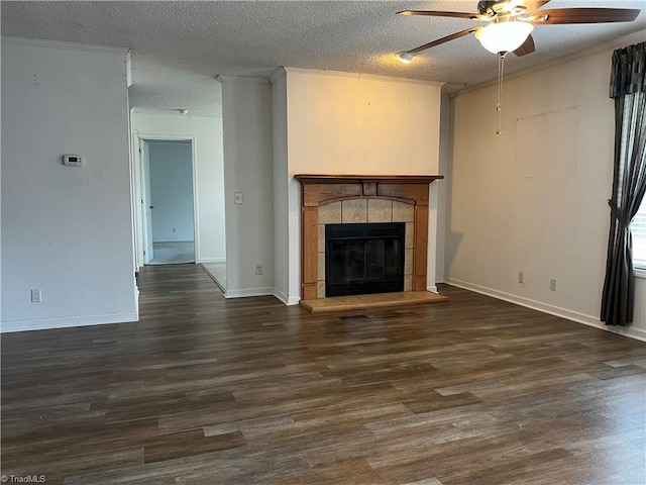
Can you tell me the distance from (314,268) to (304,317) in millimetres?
769

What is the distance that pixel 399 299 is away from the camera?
520cm

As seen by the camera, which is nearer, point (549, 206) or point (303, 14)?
point (303, 14)

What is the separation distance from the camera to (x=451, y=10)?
3.36m

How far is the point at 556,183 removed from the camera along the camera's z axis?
467 centimetres

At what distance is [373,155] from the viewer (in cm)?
539

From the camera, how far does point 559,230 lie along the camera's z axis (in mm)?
4660

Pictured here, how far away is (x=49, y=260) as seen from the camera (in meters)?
4.20

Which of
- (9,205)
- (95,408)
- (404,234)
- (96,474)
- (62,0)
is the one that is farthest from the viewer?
(404,234)

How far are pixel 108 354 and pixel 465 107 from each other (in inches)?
200

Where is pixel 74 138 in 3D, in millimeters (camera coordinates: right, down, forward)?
(-2305, -958, 4195)

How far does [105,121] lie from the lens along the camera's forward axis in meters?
4.28

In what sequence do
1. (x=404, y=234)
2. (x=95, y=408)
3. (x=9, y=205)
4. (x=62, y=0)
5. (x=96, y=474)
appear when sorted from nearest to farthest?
1. (x=96, y=474)
2. (x=95, y=408)
3. (x=62, y=0)
4. (x=9, y=205)
5. (x=404, y=234)

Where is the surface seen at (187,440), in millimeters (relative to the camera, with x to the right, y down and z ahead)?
(-694, 1008, 2314)

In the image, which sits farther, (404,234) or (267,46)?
(404,234)

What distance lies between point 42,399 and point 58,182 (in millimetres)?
2198

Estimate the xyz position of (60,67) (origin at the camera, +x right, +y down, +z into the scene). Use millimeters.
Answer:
(-2384, -1588, 4105)

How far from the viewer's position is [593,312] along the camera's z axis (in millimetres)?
4340

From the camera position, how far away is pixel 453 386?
2.97 metres

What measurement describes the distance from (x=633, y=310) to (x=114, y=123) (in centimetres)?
503

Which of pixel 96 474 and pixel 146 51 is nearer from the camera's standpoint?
pixel 96 474

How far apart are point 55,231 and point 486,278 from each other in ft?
15.8

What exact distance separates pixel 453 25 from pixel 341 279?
291 centimetres
